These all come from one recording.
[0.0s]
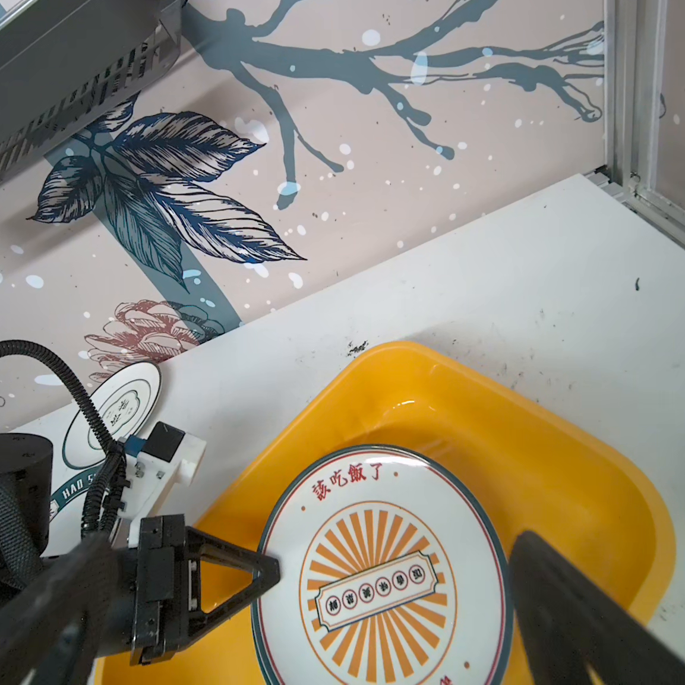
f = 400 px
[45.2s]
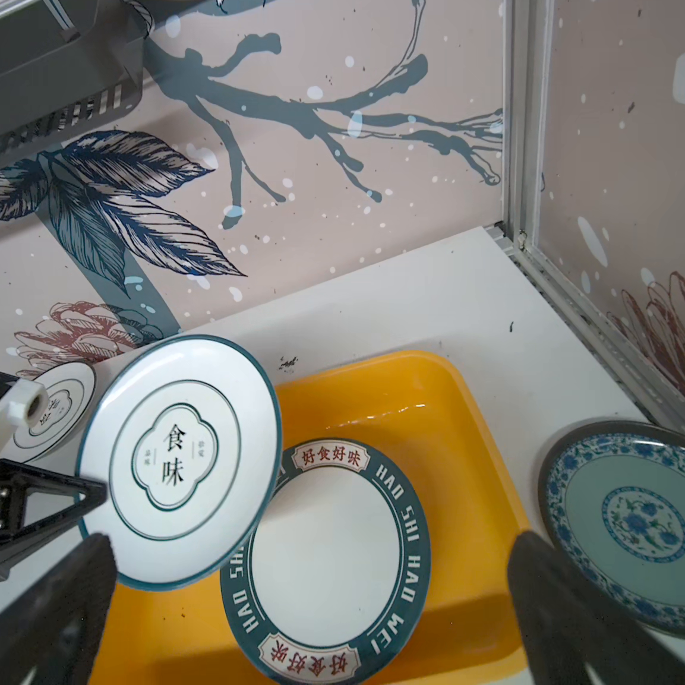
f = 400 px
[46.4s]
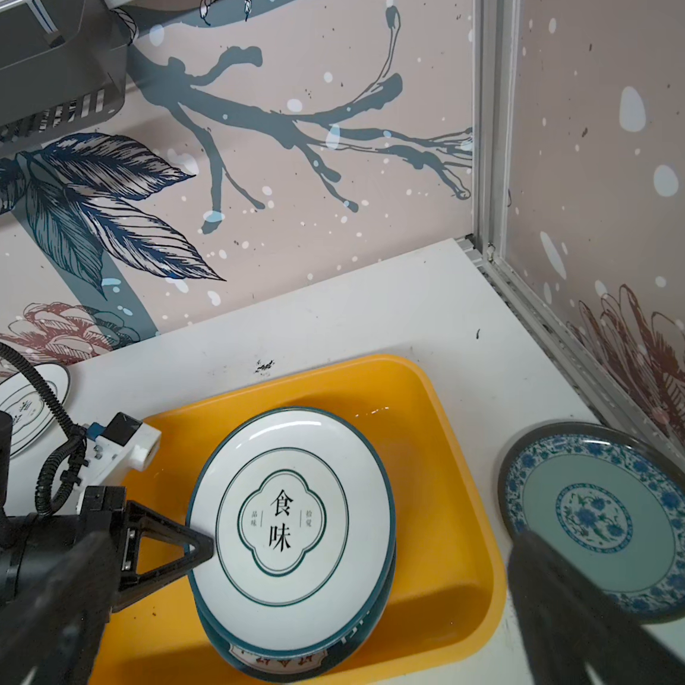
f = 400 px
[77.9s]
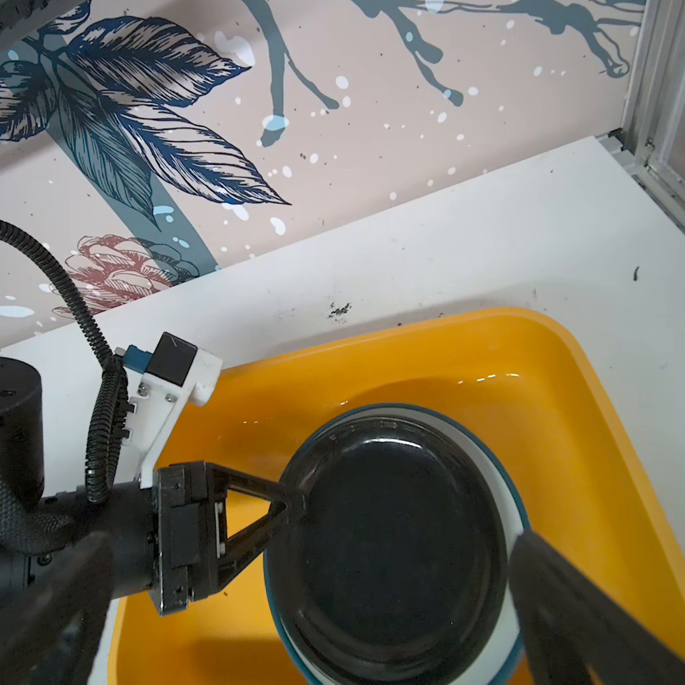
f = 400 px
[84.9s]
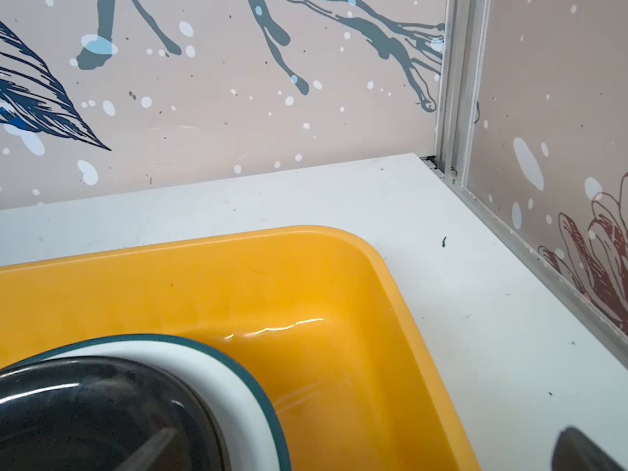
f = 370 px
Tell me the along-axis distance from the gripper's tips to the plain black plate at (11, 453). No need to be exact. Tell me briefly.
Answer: Looks like 0.04m.
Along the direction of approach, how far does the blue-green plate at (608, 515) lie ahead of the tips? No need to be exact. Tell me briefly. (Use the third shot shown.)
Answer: About 0.17m, forward only.
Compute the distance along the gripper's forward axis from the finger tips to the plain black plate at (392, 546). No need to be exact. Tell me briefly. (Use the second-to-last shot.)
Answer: Roughly 0.11m.
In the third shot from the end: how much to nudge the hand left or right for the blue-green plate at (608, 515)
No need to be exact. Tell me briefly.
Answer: 0.25m to the right, approximately.
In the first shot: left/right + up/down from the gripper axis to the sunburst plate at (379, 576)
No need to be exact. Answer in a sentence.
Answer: Move the gripper 0.05m to the right and 0.20m down.
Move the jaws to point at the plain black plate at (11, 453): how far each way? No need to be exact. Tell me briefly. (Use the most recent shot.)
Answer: 0.15m to the left and 0.06m down, then it's aligned.
